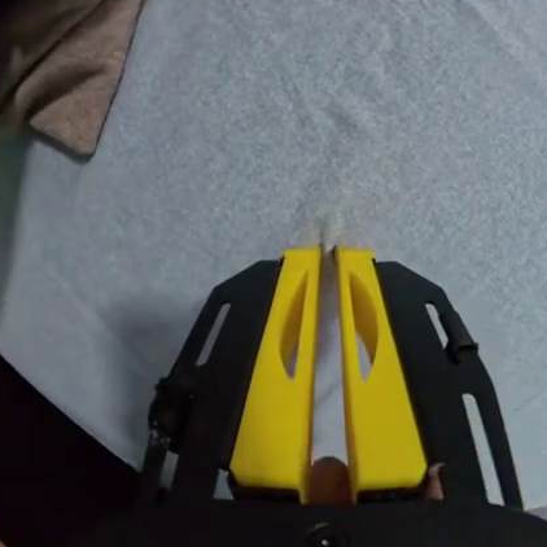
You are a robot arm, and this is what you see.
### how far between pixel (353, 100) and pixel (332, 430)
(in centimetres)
It's about 18.4 centimetres.

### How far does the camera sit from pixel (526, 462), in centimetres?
18.0 centimetres, roughly.

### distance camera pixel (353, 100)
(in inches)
Approximately 5.7 inches.

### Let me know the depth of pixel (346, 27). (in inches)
That's 5.3 inches.

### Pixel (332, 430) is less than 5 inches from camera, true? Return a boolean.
false

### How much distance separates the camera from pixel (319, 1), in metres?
The depth is 0.134 metres.

